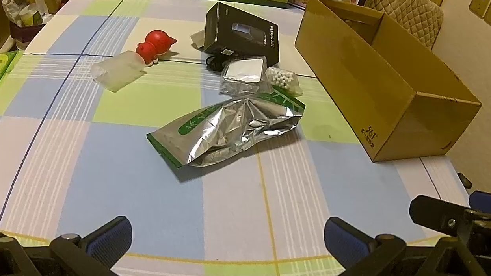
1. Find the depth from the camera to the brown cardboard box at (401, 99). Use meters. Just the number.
0.331
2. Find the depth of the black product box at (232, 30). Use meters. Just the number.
0.441
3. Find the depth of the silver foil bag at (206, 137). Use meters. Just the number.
0.328
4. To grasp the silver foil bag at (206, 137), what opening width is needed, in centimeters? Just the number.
6.4
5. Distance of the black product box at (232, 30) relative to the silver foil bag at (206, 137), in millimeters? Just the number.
210
